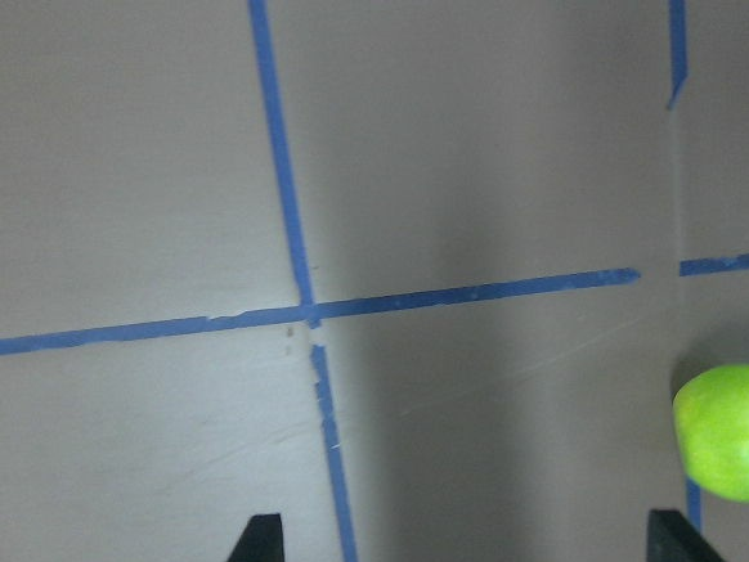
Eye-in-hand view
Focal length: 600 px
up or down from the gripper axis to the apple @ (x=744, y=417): Down.
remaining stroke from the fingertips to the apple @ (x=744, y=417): 18 centimeters.
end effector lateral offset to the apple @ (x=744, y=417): Right by 17 centimeters.
